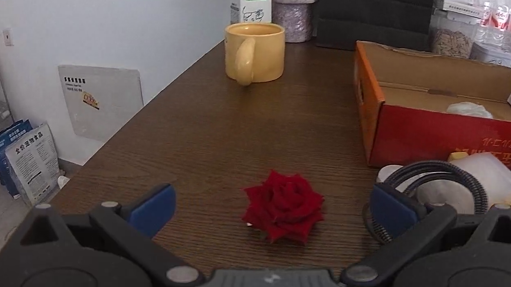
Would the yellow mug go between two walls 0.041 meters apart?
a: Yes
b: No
b
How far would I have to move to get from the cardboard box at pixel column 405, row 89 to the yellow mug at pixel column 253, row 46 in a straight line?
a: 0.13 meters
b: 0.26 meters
b
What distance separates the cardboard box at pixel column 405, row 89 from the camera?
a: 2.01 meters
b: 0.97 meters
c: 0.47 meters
c
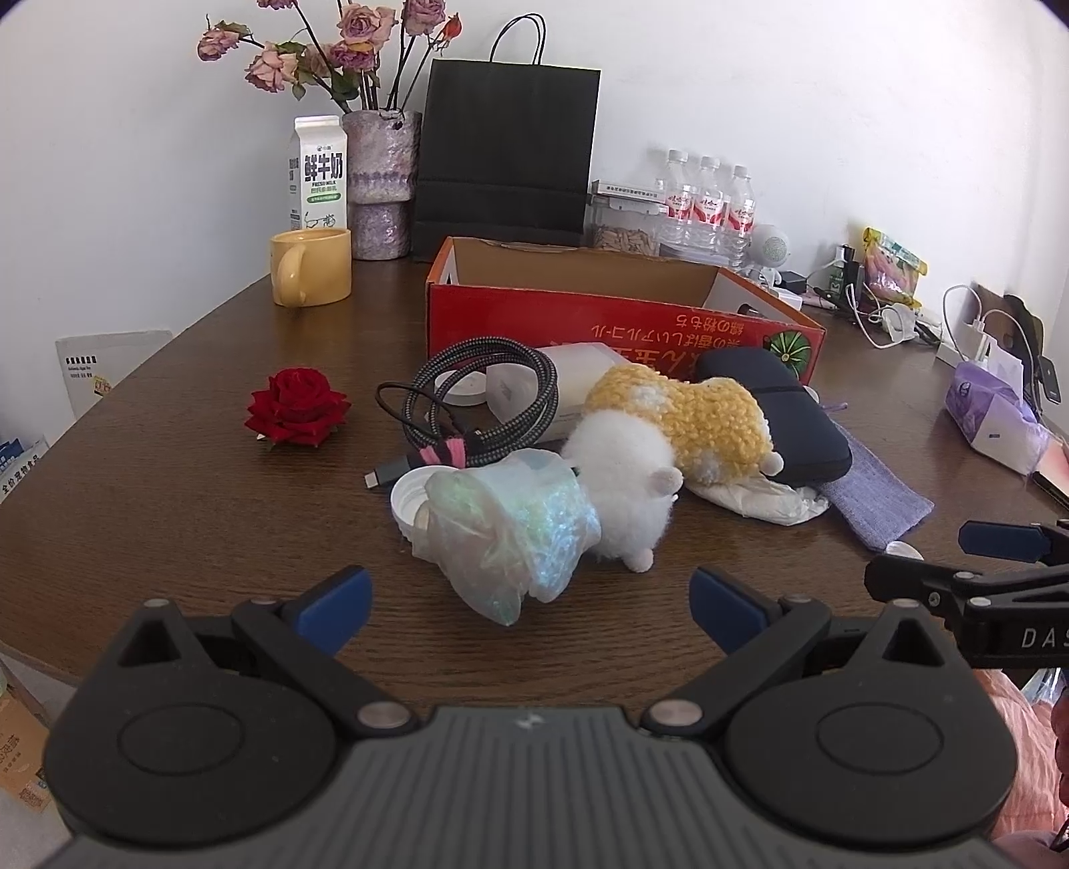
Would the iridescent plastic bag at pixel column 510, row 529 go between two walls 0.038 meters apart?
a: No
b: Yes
a
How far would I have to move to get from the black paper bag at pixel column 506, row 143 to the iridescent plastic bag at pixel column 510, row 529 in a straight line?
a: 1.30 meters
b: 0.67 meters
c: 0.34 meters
b
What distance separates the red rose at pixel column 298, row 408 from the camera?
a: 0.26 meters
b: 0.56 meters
a
